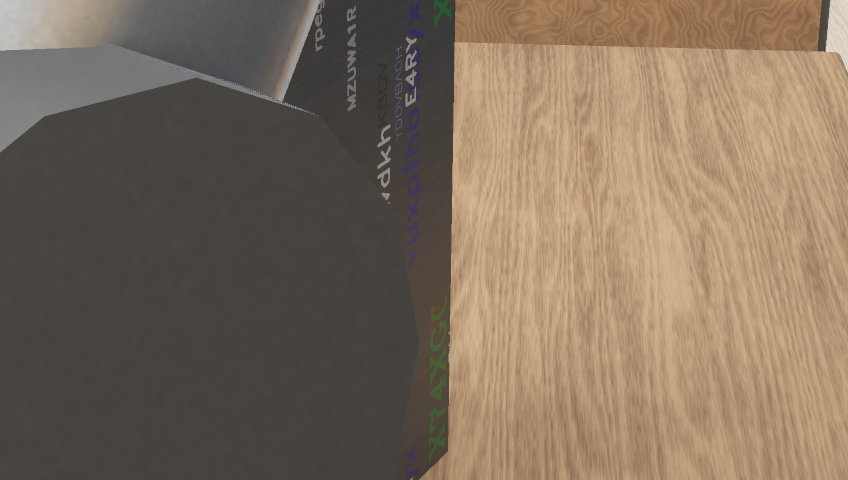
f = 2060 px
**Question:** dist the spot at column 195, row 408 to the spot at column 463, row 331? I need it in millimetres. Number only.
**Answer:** 403

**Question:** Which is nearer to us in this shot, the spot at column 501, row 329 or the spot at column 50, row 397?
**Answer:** spot at column 50, row 397

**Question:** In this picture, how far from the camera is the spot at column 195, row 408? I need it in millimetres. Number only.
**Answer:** 261

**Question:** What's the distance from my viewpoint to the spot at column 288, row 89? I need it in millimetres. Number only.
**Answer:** 464

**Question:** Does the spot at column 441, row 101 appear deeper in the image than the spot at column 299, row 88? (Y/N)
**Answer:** Y

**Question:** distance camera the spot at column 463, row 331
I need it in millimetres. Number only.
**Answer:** 663

